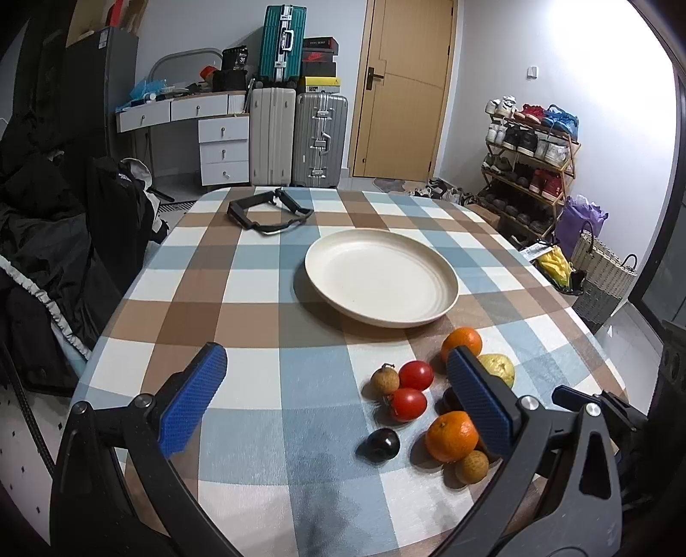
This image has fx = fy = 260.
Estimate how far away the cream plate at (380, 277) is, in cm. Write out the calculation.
Physical size ≈ 19.5 cm
Edge pixels: (305, 259), (457, 297)
Size in the image = √((457 − 305)² + (297 − 259)²) = 157 px
Distance = focal length × physical size / size in the image = 260 × 19.5 / 157 = 32.3 cm
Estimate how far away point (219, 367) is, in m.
0.099
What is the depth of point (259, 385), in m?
0.202
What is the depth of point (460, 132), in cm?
212.0
